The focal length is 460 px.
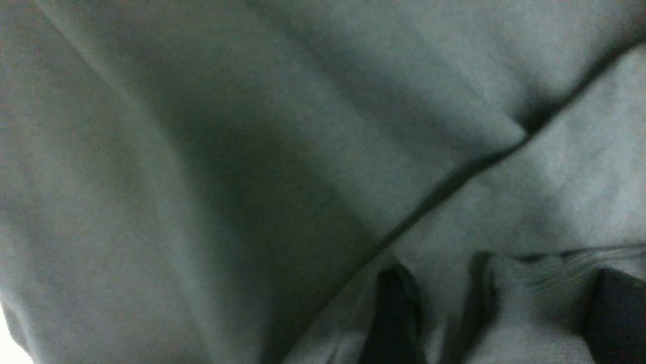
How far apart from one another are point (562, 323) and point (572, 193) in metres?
0.033

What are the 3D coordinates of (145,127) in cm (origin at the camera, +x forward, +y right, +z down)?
(10.8, -4.4, -1.5)

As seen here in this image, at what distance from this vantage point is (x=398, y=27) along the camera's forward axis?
3.88 inches

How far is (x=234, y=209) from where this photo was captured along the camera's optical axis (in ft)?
0.370

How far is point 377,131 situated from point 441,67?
0.020 m

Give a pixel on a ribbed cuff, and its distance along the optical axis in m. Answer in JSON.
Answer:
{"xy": [535, 288], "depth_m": 0.111}

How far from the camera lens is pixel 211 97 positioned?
106 mm

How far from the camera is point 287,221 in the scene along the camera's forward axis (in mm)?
113

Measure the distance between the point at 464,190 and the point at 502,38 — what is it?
35mm

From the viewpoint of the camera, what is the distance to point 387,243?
114 millimetres

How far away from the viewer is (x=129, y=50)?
4.10 inches

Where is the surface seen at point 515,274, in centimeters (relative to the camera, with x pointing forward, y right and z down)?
(11.1, 4.4, 2.0)

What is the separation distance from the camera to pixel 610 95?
10.3 centimetres

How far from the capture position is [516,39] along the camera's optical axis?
0.101 m

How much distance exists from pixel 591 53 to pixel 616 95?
11 mm
